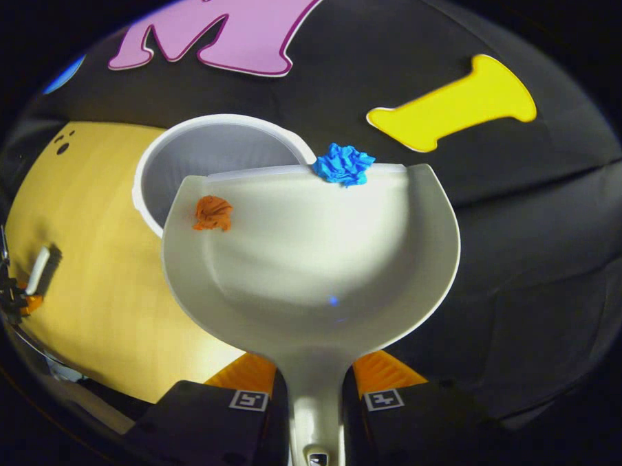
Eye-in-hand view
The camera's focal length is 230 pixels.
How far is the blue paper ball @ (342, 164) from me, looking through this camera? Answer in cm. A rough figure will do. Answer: 17
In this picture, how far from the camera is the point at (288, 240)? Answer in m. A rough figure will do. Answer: 0.17
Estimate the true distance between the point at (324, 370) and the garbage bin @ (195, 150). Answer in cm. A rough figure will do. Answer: 35
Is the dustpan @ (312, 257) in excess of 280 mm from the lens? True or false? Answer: False.
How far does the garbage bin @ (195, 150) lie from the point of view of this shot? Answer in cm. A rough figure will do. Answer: 28
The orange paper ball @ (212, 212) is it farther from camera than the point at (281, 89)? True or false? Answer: False.
